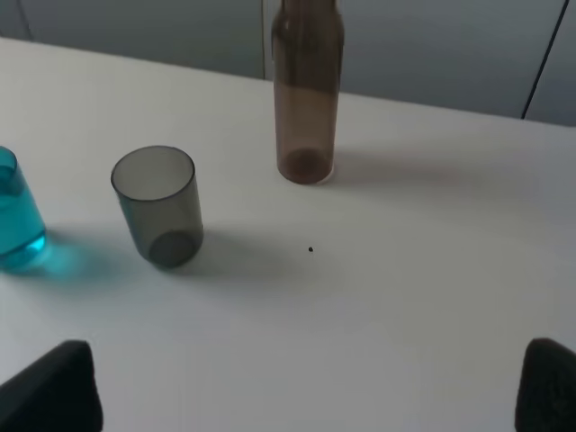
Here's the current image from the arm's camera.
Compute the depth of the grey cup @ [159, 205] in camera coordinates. The estimated depth of the grey cup @ [159, 205] from the camera is 15.6 inches.
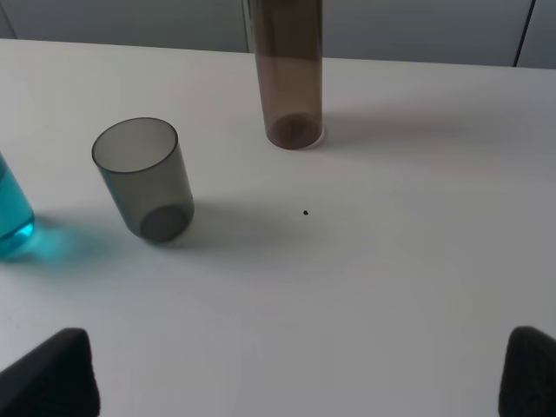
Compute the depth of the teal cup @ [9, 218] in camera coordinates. The estimated depth of the teal cup @ [9, 218] from the camera is 16.1 inches.
